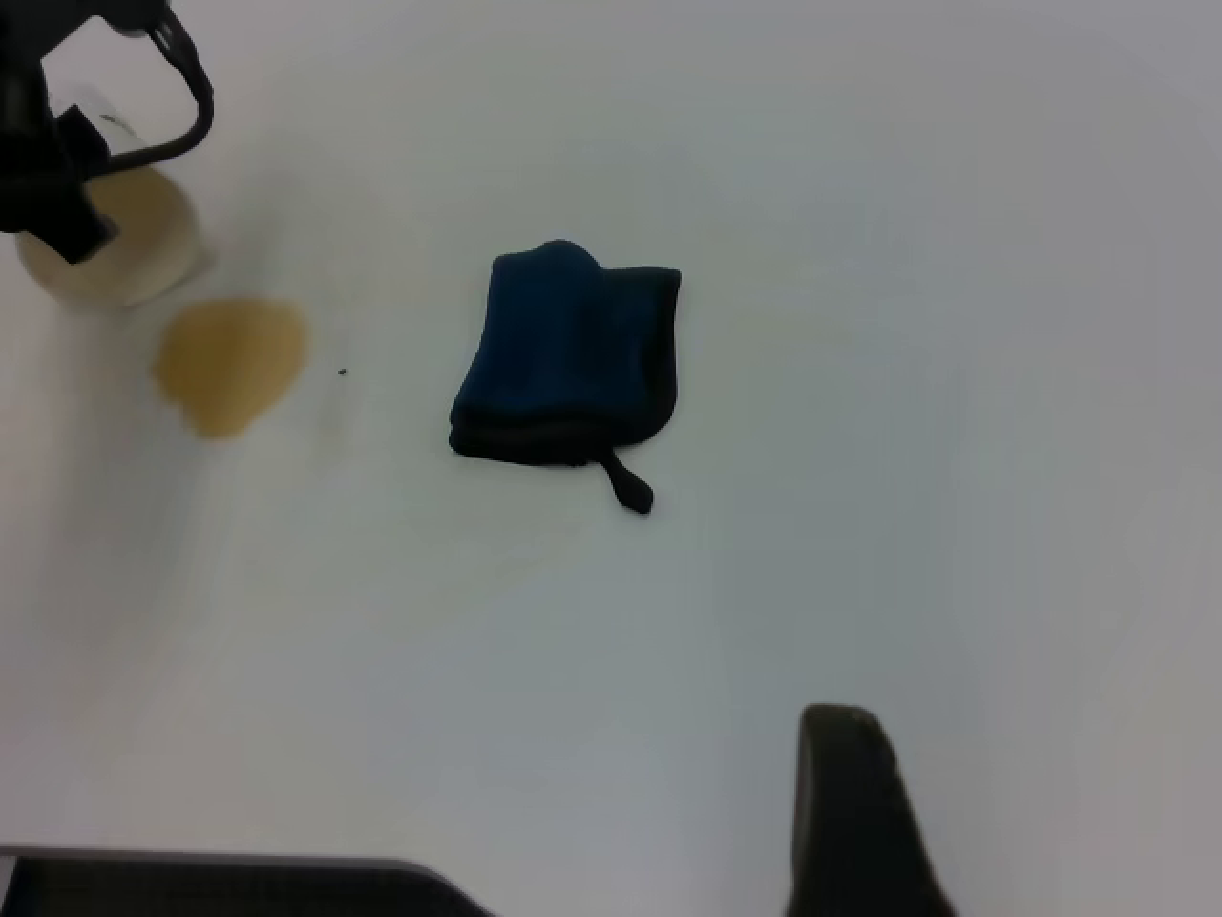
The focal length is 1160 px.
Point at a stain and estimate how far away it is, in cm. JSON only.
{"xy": [231, 358], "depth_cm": 60.7}
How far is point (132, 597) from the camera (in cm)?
53.4
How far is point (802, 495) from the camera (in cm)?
52.9
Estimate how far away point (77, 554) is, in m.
0.548
